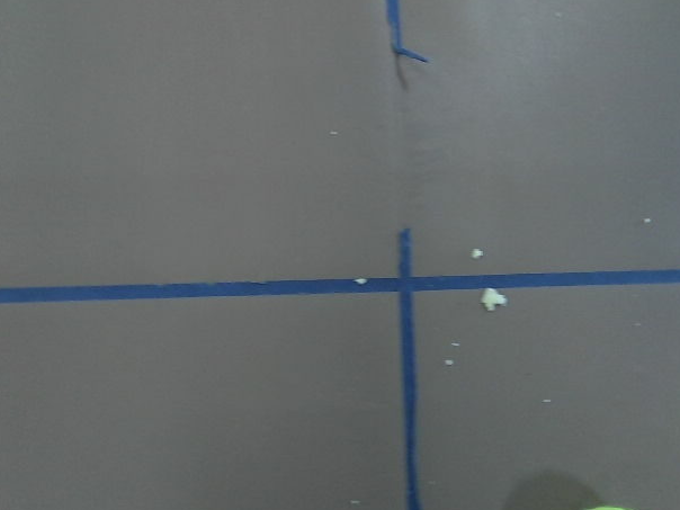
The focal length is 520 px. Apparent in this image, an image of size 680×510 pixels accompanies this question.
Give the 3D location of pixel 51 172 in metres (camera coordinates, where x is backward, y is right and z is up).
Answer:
(-0.353, -0.196, 0.056)

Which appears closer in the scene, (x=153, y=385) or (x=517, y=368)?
(x=153, y=385)

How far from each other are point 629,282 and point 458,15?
23.8 cm

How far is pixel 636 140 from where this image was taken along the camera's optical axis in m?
0.40

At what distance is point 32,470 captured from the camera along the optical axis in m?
0.32

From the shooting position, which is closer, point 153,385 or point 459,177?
point 153,385

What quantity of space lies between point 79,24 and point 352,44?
0.20 meters

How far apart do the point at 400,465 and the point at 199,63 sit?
31.3 cm

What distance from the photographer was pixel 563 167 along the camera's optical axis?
15.48 inches

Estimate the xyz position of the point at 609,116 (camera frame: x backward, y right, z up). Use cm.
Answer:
(-40.3, 20.7, 10.6)

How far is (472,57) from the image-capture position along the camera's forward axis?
39.8cm

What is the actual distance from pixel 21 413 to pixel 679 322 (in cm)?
45.8

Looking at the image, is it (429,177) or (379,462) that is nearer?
(379,462)

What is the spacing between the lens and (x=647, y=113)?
0.41 metres

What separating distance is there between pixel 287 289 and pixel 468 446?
0.533ft

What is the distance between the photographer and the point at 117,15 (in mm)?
375

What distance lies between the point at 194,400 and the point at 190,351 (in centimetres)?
3.1

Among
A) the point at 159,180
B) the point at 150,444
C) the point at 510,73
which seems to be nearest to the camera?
the point at 150,444

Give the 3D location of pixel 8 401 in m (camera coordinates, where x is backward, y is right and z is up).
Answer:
(-0.328, -0.211, -0.093)

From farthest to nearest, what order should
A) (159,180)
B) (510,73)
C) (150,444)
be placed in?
1. (510,73)
2. (159,180)
3. (150,444)

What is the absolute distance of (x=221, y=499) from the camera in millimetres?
332

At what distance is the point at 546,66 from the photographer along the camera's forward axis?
40.4 cm

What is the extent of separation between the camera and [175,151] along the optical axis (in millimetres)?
364
